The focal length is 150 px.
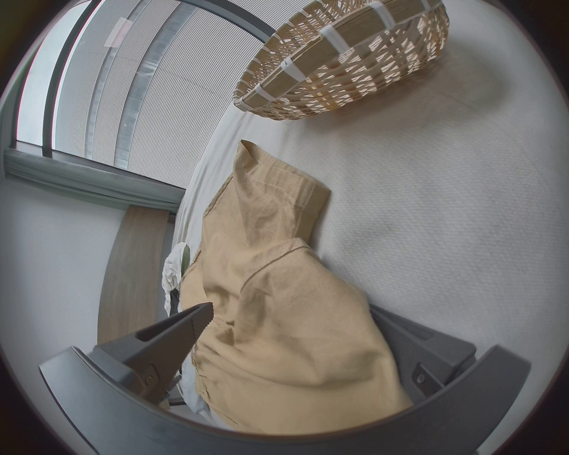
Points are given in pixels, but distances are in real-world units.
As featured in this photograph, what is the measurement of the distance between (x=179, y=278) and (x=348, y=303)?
605 mm

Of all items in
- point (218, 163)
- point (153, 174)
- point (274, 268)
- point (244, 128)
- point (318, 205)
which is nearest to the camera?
point (274, 268)

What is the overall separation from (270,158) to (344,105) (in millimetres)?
111

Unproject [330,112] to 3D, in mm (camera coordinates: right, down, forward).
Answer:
(47, -117, 129)

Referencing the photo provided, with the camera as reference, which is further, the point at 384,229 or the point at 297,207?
the point at 297,207

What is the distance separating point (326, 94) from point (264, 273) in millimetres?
132

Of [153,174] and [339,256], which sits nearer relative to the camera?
[339,256]

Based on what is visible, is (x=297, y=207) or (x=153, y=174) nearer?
(x=297, y=207)

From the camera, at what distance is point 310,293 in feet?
0.258

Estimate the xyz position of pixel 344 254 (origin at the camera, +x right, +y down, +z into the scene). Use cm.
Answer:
(4.1, 1.8, 9.9)

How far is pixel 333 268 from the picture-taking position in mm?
104

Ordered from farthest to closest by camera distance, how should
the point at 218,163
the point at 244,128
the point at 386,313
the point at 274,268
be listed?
the point at 218,163
the point at 244,128
the point at 274,268
the point at 386,313

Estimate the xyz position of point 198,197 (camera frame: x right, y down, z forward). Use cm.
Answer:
(-32.7, -11.9, 54.1)

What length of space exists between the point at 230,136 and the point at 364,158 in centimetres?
44.8

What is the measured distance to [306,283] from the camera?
8.1 cm

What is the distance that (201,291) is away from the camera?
279 mm

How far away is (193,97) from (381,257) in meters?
1.320

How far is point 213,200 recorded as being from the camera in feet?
1.035

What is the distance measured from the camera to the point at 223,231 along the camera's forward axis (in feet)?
0.852

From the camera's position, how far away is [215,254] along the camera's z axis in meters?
0.231

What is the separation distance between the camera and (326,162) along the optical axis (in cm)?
12.5

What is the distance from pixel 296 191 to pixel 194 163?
1315 millimetres

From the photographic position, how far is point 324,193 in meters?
0.116
